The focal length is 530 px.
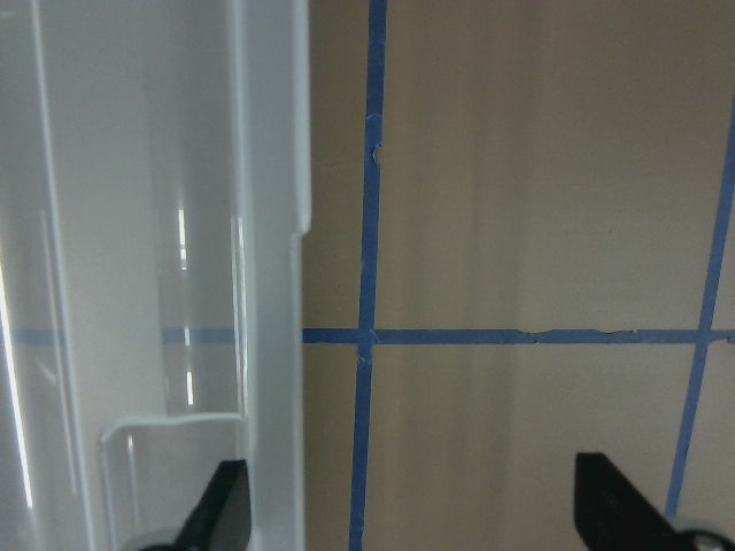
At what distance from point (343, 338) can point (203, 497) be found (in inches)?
8.45

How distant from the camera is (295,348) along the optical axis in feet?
1.10

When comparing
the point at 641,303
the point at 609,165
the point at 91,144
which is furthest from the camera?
the point at 641,303

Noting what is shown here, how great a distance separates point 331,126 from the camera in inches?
12.14

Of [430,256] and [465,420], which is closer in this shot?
[430,256]

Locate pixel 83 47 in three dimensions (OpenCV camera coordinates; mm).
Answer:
(-153, -122, 283)

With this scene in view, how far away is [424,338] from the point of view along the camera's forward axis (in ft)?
1.13

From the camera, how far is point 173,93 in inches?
11.58

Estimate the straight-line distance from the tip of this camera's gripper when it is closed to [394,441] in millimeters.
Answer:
206

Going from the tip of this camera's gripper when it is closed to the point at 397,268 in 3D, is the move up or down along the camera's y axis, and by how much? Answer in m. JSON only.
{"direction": "up", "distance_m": 0.062}

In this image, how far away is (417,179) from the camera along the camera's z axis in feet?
1.05

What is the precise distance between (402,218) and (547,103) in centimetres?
11.1

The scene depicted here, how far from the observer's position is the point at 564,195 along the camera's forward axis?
335mm

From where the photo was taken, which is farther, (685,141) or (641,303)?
(641,303)

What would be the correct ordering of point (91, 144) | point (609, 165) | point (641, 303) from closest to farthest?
point (91, 144) → point (609, 165) → point (641, 303)

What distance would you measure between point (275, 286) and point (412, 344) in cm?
9.6

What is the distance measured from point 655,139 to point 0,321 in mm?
410

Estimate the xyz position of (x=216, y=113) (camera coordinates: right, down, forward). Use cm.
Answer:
(-8.6, -9.1, 29.9)

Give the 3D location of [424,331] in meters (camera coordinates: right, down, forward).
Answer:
(0.035, 0.036, 0.344)

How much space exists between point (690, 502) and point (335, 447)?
0.905ft

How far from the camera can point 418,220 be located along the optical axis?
0.33 m

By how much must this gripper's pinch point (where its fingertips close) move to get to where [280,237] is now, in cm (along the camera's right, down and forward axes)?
(-6.5, -8.1, 15.9)

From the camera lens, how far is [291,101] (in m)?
0.30

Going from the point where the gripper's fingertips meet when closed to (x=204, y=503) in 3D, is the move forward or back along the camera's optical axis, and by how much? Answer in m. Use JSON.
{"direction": "back", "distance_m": 0.039}

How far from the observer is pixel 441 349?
0.35m

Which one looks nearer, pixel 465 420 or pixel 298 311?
pixel 298 311

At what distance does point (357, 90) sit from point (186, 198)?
0.381ft
